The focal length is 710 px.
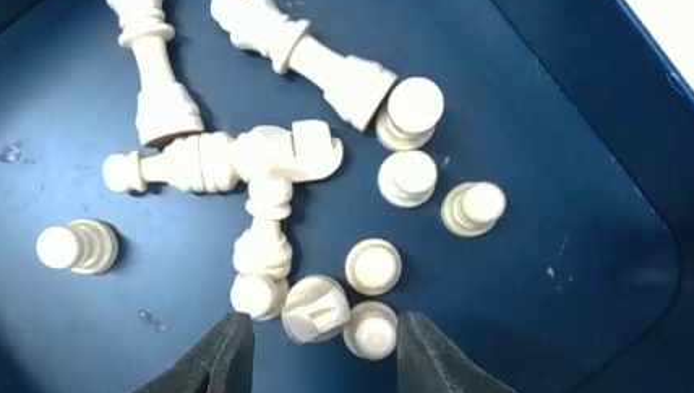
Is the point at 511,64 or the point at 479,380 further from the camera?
the point at 511,64

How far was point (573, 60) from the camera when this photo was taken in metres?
0.188

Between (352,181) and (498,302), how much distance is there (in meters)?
0.055

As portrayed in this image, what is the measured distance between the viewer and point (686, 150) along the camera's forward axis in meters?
0.165

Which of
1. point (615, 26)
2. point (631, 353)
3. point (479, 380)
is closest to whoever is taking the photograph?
point (479, 380)

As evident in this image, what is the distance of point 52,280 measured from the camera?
0.201m

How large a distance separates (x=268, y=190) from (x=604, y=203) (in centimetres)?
9.7

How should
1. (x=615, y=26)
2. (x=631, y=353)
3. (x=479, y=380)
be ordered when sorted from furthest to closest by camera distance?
(x=631, y=353) → (x=615, y=26) → (x=479, y=380)

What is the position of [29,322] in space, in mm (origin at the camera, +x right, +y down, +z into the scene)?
(-92, 37, 200)

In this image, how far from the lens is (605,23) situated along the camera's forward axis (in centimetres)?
16.1

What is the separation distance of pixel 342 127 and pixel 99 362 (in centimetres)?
9.8

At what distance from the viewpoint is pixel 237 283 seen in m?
0.190

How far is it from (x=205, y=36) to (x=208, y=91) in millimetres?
16

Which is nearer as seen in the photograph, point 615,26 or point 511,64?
point 615,26

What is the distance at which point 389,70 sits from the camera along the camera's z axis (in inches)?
8.17

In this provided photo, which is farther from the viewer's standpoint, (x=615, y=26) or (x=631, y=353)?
(x=631, y=353)

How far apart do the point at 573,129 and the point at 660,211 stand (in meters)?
0.034

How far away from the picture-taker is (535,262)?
0.203 metres

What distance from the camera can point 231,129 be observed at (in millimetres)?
206

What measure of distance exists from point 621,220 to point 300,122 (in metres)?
0.096

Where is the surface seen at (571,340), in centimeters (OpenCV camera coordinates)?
(6.5, 4.2, 20.2)

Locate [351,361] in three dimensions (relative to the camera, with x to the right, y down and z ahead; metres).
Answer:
(0.001, 0.048, 0.201)

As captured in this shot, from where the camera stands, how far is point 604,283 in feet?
0.666
